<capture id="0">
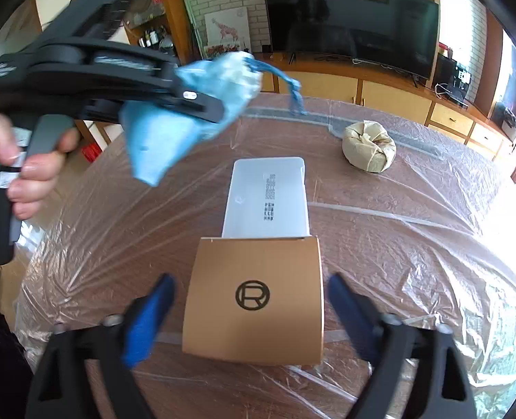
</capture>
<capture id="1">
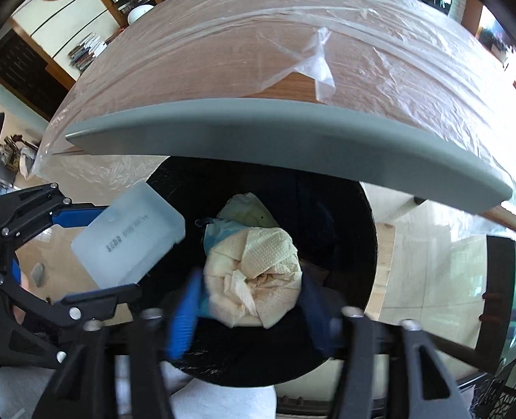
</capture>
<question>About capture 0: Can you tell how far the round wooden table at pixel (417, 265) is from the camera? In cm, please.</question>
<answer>11.6 cm</answer>
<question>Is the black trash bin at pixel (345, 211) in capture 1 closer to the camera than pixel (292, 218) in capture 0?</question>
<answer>No</answer>
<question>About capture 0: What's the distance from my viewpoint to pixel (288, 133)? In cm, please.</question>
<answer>21.6 cm</answer>
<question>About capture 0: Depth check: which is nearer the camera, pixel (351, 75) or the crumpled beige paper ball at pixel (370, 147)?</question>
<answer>The crumpled beige paper ball at pixel (370, 147)</answer>
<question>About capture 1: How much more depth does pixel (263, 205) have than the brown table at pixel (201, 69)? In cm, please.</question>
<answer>15.4 cm</answer>
